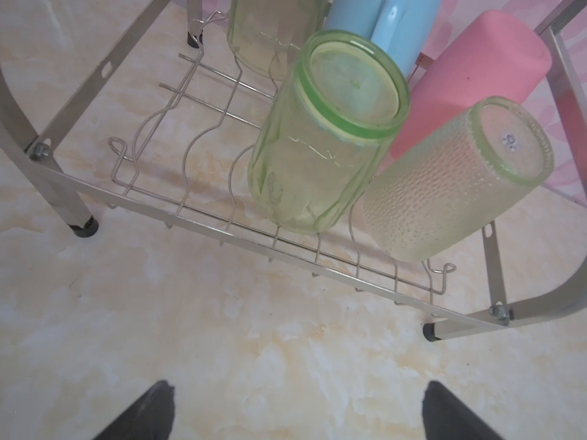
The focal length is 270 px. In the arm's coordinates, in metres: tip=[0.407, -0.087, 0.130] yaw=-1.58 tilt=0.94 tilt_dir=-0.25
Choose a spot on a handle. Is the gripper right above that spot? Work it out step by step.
Handle: at (387, 24)
Going straight down, the gripper lands at: (239, 389)
Error right in the picture: about 0.057 m
Error up in the picture: about 0.199 m
Picture right, in the arm's axes = (cos(yaw), sin(yaw)) = (cos(-1.58), sin(-1.58)) = (-0.009, -1.000)
Picture up, in the arm's axes = (-sin(yaw), cos(yaw)) = (1.000, -0.009)
Move = error right * picture right + error up * picture up = 0.057 * (-0.009, -1.000) + 0.199 * (1.000, -0.009) = (0.198, -0.059) m
Target = tip + move = (0.407, -0.087) + (0.198, -0.059) = (0.605, -0.146) m
Distance to move = sqrt(0.198^2 + (-0.059)^2) = 0.207 m
Lined up (within 0.02 m)? 0.207 >= 0.02, so no
